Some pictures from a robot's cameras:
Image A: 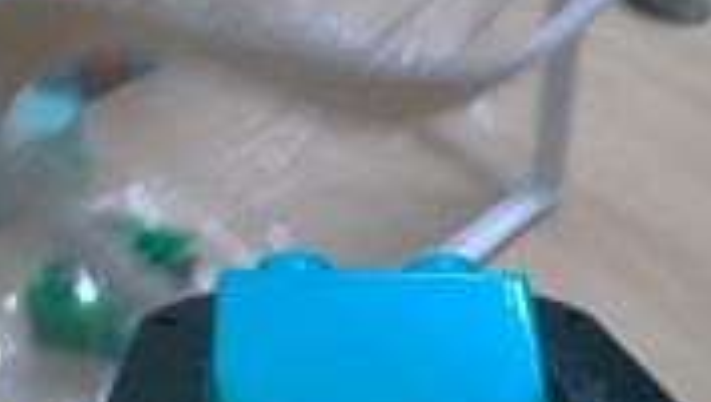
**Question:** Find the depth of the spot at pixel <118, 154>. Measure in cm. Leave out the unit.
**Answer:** 29.3

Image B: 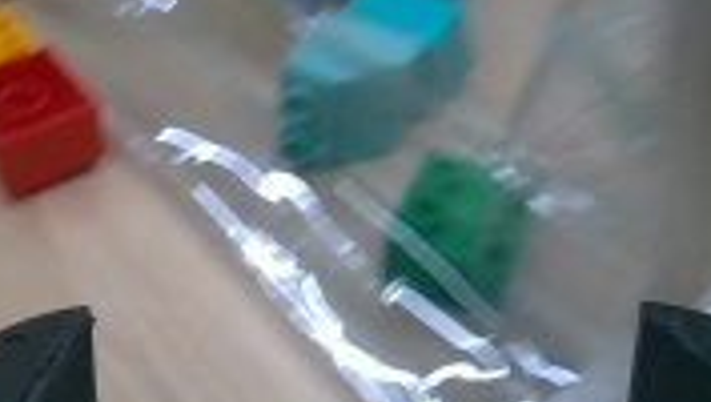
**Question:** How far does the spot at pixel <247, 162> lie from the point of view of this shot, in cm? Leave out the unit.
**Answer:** 25.7

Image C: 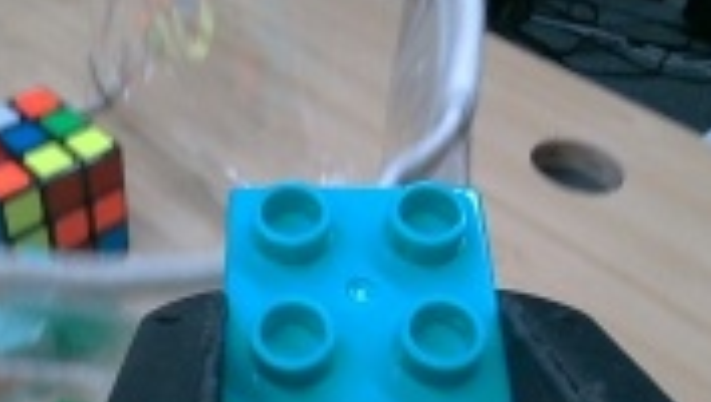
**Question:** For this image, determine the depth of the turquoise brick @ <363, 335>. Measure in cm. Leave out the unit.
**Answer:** 9.2

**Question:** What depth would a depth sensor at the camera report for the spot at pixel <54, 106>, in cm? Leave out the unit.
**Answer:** 35.2

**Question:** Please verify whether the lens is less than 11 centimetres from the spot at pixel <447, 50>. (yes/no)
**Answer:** No.

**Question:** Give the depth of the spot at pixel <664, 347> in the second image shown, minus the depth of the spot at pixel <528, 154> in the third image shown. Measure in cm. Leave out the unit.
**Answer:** -38.7

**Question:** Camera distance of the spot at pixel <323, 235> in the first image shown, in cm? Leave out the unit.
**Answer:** 28.2

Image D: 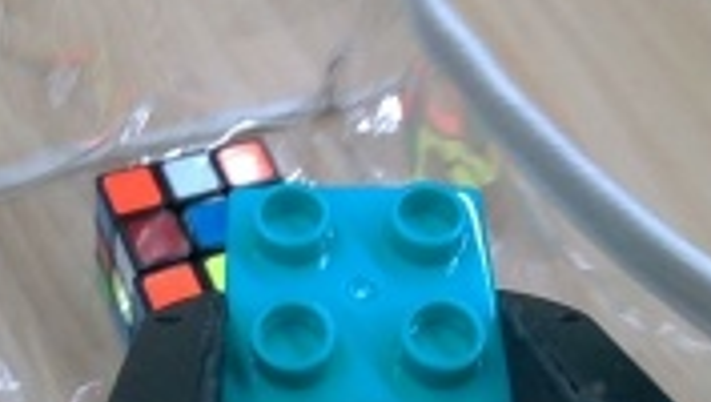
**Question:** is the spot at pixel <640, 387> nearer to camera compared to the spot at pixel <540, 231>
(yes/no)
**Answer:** Yes.

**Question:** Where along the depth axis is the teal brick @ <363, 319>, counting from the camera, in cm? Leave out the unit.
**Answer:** 9.3

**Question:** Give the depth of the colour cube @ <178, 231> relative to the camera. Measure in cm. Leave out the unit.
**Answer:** 25.7

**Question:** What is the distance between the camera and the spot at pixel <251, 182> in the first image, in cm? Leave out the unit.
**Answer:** 29.4

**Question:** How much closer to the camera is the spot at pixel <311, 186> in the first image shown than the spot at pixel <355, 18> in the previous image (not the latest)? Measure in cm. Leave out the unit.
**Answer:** 28.0

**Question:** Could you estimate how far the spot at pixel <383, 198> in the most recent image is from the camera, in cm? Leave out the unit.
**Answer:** 10.8

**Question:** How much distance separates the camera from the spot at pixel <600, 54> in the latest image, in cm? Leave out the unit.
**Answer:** 43.8

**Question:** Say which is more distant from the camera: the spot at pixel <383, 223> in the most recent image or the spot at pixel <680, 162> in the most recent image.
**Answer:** spot at pixel <680, 162> in the most recent image

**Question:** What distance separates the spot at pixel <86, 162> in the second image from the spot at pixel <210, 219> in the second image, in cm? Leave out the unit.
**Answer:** 3.9

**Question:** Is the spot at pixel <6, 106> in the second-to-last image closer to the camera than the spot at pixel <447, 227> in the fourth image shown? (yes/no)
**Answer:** No.

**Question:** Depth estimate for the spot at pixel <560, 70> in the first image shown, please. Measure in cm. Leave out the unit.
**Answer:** 28.1

